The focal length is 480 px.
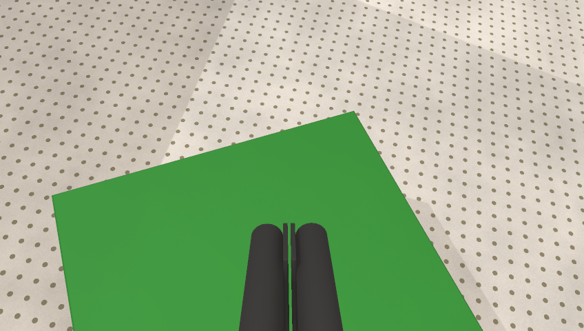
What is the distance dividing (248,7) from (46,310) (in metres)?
0.27

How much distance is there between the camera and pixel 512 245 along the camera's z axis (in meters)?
0.29

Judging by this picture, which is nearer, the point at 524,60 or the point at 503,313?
the point at 503,313

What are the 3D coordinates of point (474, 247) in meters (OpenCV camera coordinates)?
(0.111, 0.050, 0.290)

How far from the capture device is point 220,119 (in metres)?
0.33

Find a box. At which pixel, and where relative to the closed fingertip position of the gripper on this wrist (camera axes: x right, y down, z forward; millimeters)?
[206,219], offset (-37, -1, 84)

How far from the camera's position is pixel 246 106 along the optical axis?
0.34 meters

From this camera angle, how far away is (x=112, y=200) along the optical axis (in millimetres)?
214

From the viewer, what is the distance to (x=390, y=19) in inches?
15.66

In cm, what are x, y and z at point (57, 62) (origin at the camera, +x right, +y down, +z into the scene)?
(-17.0, -7.5, 34.6)

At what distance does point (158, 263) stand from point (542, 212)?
243mm

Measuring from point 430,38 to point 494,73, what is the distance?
58mm

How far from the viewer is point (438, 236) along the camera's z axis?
0.29m

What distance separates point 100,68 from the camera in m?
0.35

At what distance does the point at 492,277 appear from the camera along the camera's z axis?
0.28 m

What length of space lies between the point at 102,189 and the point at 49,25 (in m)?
0.21

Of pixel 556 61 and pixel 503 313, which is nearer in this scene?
pixel 503 313

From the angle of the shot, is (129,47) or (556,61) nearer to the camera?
(129,47)
